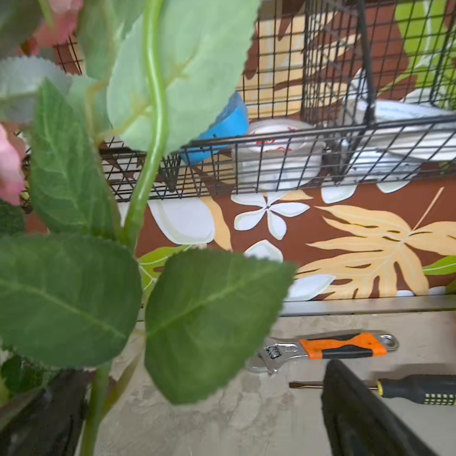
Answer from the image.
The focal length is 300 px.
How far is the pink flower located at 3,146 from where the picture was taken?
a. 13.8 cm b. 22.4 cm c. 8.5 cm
c.
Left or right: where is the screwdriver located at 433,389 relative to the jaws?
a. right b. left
a.
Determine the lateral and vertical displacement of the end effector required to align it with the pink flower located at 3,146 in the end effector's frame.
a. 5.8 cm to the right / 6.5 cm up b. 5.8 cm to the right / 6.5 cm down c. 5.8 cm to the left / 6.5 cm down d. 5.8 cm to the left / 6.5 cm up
d.
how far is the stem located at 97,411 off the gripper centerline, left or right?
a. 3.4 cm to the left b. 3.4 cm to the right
a.
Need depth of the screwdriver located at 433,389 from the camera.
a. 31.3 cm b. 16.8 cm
a.
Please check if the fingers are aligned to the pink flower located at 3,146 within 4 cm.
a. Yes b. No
b.
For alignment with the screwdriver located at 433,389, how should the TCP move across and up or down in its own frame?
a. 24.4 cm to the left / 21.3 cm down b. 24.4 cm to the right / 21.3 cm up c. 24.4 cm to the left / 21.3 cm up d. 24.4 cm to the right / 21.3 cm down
d.
